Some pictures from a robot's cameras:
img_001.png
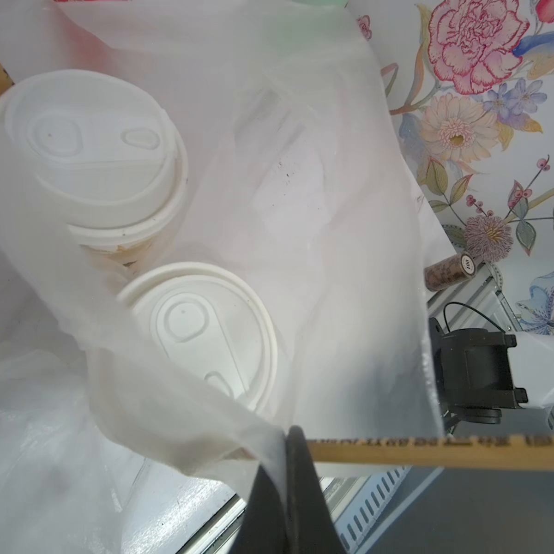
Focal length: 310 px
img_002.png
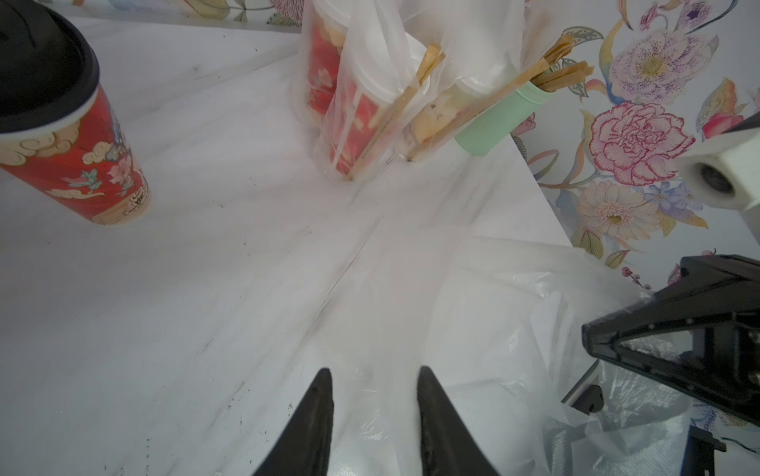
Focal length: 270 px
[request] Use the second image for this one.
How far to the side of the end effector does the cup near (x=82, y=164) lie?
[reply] Left 8.3 in
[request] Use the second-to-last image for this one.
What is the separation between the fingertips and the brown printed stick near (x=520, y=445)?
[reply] 2.3 in
